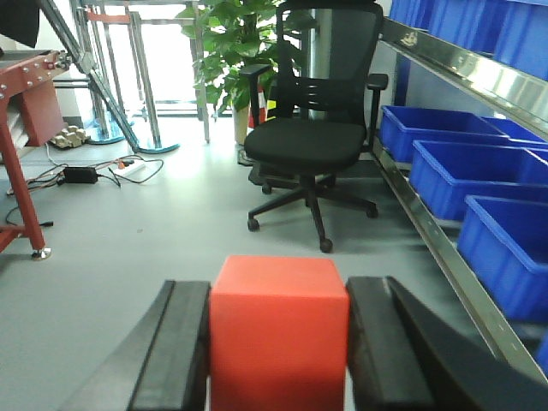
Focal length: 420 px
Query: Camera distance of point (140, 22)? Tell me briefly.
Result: The depth of point (140, 22) is 2.58 meters.
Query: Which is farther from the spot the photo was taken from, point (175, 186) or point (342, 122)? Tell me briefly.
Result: For point (175, 186) versus point (342, 122), the deeper object is point (175, 186).
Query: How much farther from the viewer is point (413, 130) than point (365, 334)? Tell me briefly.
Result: Behind point (365, 334), at a greater camera distance, sits point (413, 130), by 1.59 meters.
